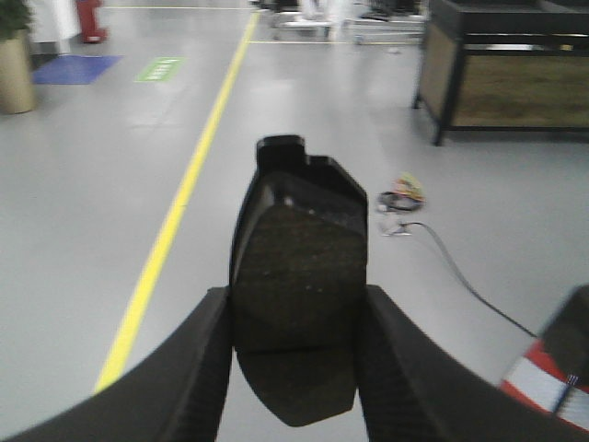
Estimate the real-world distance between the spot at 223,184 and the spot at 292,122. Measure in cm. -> 89.5 cm
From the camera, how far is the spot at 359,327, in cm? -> 11.6 cm
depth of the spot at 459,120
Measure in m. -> 2.583 m
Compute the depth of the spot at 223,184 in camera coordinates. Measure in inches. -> 88.0 in
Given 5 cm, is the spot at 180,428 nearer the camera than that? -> No
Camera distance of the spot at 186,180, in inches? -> 89.4 in
